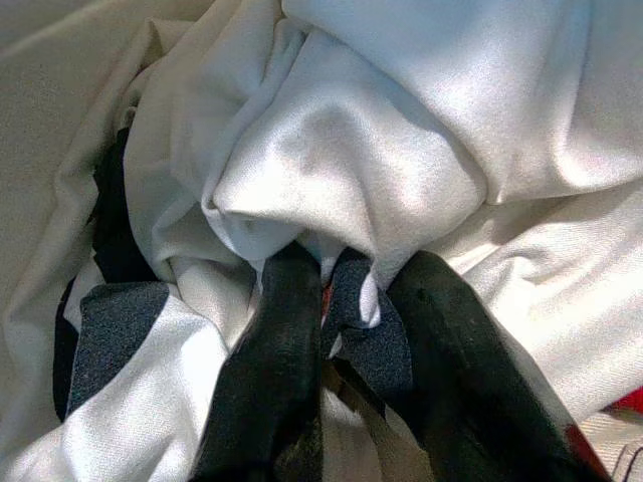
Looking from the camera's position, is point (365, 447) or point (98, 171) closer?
point (365, 447)

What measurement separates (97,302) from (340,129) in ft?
0.252

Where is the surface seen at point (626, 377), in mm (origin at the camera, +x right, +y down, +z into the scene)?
(61, 28, 82)

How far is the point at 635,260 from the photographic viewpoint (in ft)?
0.281

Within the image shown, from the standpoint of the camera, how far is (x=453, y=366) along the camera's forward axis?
62mm

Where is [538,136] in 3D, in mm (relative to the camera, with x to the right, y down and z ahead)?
(38, -18, 72)

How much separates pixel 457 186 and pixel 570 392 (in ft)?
0.165

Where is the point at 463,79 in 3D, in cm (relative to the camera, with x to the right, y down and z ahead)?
(2.3, -2.6, 6.7)

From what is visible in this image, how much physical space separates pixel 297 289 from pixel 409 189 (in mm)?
26

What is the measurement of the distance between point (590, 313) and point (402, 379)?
46mm

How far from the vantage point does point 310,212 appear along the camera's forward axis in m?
0.072

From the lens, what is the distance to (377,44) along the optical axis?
69 mm

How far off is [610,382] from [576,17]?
0.069m

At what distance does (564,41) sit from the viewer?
0.222 feet

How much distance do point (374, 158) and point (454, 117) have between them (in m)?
0.015

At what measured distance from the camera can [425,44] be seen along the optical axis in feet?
0.220

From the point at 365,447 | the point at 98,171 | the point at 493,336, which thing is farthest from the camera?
the point at 98,171

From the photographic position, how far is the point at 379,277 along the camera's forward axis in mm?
80

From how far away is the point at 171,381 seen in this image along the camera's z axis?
0.097 meters

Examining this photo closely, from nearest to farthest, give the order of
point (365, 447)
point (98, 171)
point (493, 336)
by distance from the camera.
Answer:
point (493, 336) < point (365, 447) < point (98, 171)

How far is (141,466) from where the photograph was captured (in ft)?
0.286

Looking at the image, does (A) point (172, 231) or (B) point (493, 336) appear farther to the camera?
(A) point (172, 231)
